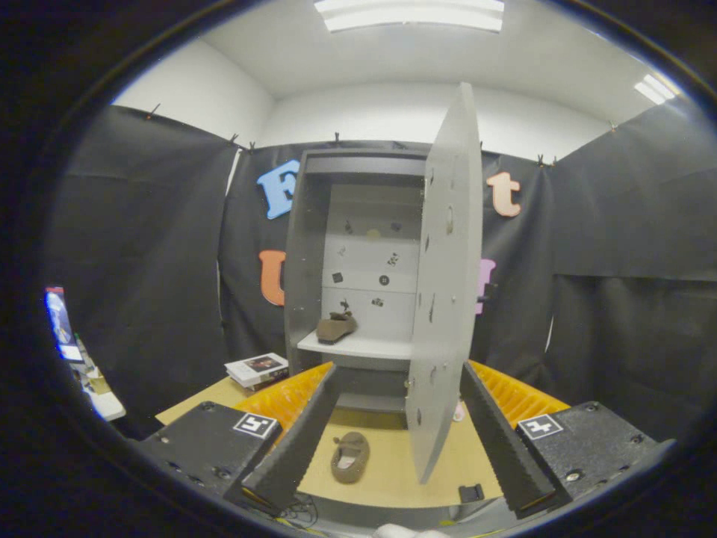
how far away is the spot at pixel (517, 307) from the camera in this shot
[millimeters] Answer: 1017 millimeters
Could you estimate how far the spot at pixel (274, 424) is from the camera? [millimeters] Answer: 73 millimeters
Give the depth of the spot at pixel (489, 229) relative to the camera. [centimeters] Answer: 107.2 centimeters
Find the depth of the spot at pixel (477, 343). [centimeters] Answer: 106.2 centimeters
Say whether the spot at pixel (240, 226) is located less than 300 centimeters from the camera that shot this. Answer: Yes
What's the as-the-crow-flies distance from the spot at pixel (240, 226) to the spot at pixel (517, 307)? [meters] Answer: 1.573 meters
